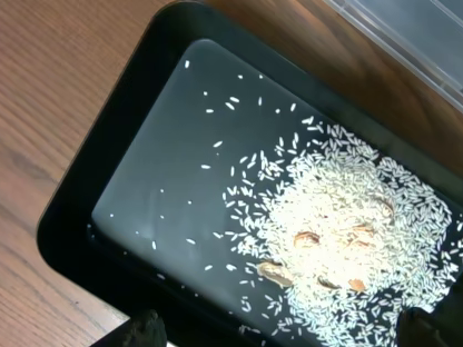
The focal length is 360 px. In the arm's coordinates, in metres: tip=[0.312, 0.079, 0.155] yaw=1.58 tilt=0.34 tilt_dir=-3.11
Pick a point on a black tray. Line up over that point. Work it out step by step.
Black tray: pixel (105, 257)
Where the gripper would land: (277, 221)
Gap right in the image ≈ -0.125 m
Gap up in the image ≈ -0.030 m
Image right, in the arm's axes = (cos(yaw), sin(yaw)) = (cos(1.58), sin(1.58)) = (-0.009, 1.000)
Image up, in the arm's axes = (-sin(yaw), cos(yaw)) = (-1.000, -0.009)
Move = gap right · image right + gap up · image up = -0.125 · (-0.009, 1.000) + (-0.030) · (-1.000, -0.009) = (0.031, -0.125) m
Target = tip + move = (0.312, 0.079) + (0.031, -0.125) = (0.343, -0.046) m
Distance to move = √(0.031² + (-0.125)²) = 0.129 m
Lined up to begin with (within 0.02 m)? 0.129 ≥ 0.02, so no
